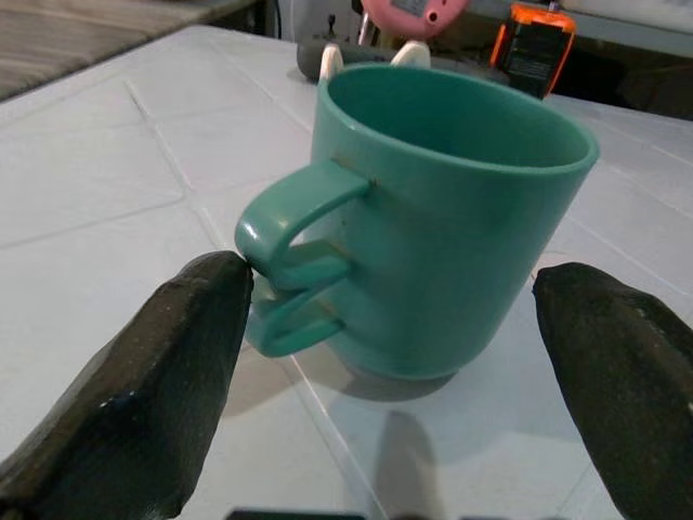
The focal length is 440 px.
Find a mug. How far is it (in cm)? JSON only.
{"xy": [441, 179], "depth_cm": 9.8}
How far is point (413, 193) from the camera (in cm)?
10.1
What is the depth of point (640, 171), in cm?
38.8
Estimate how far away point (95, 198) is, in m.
0.23
